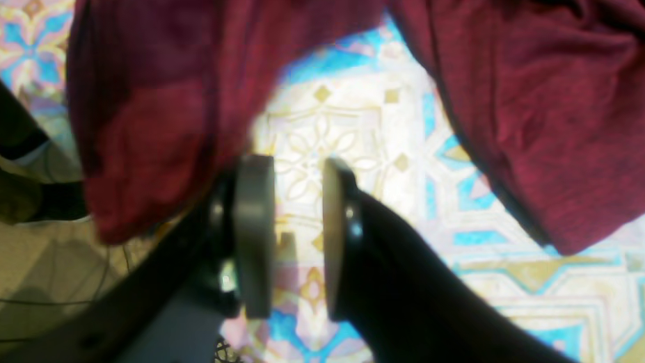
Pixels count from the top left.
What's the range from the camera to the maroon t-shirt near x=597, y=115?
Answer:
approx. 0.177 m
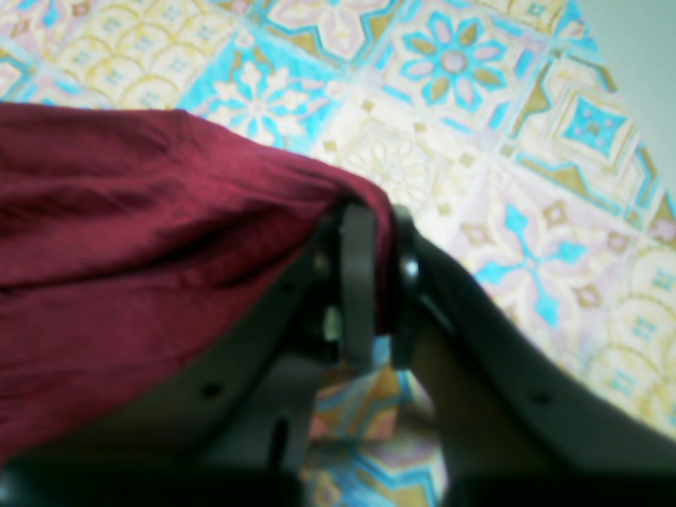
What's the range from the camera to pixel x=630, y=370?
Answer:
approx. 0.171 m
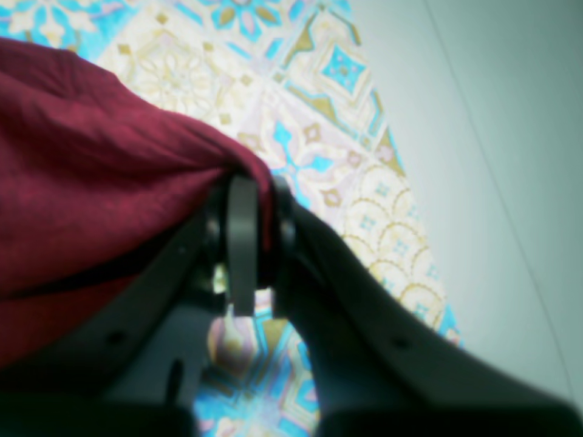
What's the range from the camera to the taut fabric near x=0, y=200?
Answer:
approx. 0.131 m
